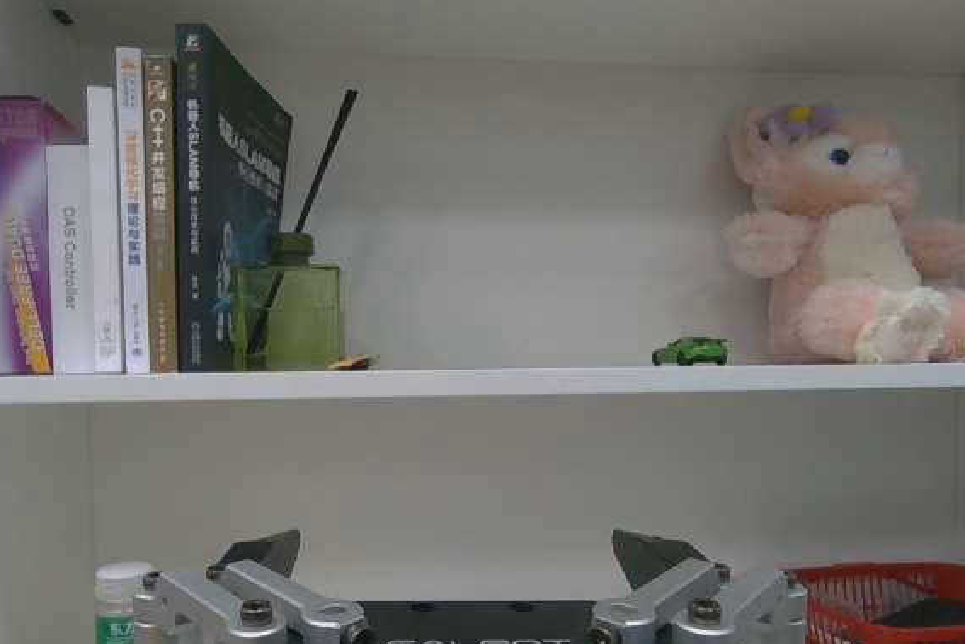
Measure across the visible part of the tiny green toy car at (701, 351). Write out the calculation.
Real span ≈ 7.1 cm
Endpoints: (652, 351), (729, 351)
Span in the image = 729 − 652 = 77 px
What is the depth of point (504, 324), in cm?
71.1
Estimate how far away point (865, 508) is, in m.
0.76
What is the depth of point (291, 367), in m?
0.57
